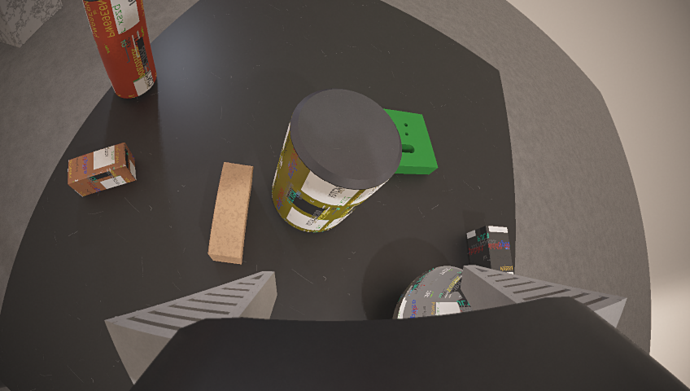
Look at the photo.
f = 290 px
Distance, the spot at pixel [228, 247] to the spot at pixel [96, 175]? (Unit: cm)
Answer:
13.5 cm
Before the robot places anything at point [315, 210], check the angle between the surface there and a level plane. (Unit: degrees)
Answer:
90°
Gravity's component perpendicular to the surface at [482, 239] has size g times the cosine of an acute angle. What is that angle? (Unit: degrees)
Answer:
90°
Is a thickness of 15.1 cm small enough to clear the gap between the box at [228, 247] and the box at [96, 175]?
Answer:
no
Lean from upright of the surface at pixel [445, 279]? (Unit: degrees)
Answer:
33°
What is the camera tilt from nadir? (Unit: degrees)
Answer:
29°
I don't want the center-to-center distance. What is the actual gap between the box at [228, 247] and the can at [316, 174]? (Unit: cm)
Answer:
1.9 cm
